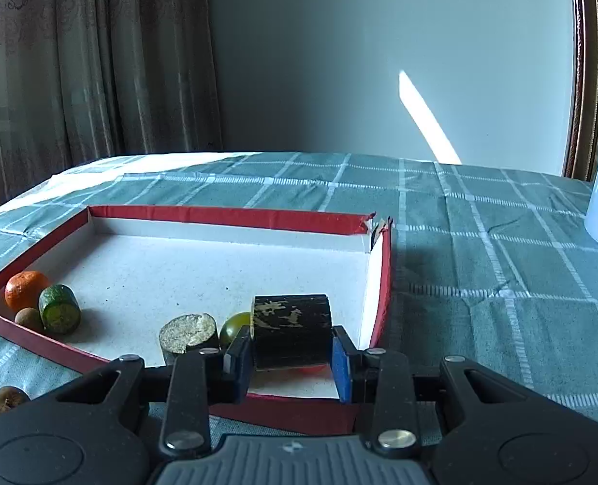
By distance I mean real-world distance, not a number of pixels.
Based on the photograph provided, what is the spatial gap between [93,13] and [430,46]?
967mm

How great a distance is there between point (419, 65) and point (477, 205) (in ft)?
2.297

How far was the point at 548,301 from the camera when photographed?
23.8cm

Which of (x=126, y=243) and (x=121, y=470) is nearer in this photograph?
(x=121, y=470)

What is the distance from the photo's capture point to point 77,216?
0.343 metres

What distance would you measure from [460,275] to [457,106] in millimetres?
815

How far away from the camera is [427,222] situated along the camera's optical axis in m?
0.369

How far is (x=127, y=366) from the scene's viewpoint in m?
0.082

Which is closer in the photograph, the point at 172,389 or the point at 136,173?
the point at 172,389

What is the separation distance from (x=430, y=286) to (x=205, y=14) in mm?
1332

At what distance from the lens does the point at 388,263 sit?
245mm

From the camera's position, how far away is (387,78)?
3.219ft

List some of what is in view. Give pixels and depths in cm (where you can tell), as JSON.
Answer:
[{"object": "red box", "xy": [228, 215], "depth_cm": 33.2}, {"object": "small brown fruit", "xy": [28, 317], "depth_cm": 20.7}, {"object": "checked tablecloth", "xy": [513, 292], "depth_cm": 25.1}, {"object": "green tomato", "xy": [230, 334]}]

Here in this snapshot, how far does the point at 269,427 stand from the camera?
165mm

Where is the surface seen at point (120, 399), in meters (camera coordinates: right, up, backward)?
(-0.038, -0.033, -0.065)

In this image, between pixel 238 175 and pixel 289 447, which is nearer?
pixel 289 447

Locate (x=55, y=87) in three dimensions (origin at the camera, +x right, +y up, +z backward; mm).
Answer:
(-665, 432, -760)

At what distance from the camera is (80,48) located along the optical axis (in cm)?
73.9
